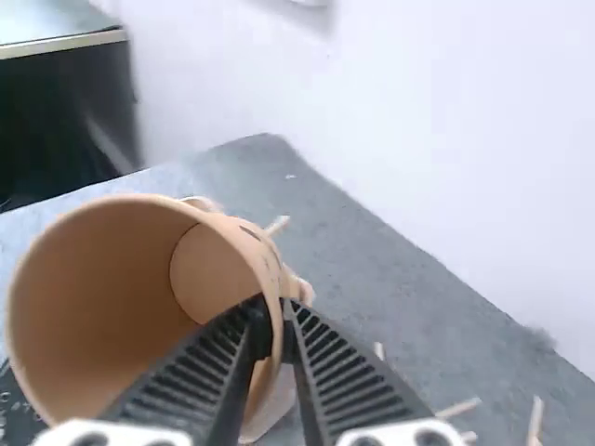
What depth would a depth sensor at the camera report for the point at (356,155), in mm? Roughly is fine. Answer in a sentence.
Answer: It's about 595 mm away.
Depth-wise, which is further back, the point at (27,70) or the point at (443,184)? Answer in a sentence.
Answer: I'd go with the point at (27,70).
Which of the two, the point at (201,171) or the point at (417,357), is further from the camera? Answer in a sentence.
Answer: It's the point at (201,171).
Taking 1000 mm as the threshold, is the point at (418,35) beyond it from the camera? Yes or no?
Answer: no
